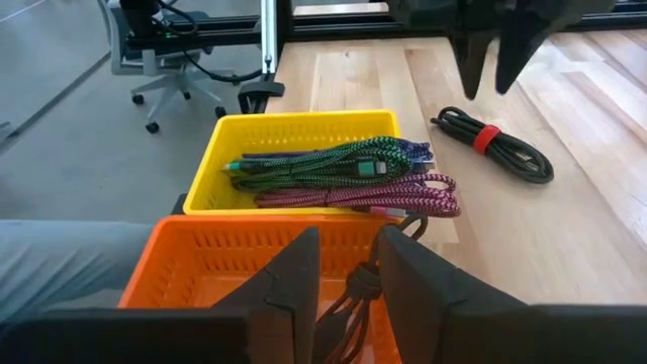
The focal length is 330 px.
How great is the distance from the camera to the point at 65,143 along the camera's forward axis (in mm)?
1851

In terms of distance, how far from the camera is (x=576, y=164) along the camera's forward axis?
0.322 metres

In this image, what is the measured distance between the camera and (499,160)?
1.040ft

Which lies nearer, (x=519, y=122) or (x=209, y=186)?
(x=209, y=186)

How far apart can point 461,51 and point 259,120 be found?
183 millimetres

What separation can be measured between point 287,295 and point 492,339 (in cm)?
3.4

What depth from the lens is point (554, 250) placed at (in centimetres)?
25.7

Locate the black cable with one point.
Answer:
(359, 278)

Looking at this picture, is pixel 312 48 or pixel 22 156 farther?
pixel 22 156

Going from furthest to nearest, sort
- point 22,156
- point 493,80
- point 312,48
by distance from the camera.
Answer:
point 22,156 → point 312,48 → point 493,80

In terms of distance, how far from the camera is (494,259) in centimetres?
25.5

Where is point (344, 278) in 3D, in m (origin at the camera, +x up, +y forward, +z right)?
(-0.065, 0.226, 0.016)

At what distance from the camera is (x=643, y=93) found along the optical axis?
39.9 cm

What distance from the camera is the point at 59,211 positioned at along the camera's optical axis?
148.1cm

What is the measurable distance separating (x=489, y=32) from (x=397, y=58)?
267 mm

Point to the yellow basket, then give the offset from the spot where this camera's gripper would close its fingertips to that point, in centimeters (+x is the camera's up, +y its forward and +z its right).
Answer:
(294,129), offset (6.6, 17.7, -3.3)

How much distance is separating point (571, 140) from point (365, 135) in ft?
0.782

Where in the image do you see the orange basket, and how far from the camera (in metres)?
(217, 265), 0.229 metres

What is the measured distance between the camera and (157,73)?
1684mm

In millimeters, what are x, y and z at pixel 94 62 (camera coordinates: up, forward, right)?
(987, 2616, -1828)
